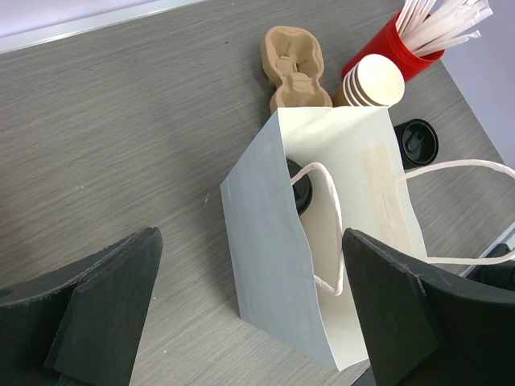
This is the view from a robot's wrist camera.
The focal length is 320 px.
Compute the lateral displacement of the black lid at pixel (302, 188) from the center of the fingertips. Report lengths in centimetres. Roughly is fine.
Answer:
Right 6 centimetres
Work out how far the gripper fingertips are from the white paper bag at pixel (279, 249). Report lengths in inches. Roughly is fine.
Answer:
Approx. 6 inches
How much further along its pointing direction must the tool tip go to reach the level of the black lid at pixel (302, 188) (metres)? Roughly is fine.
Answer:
Approx. 0.18 metres
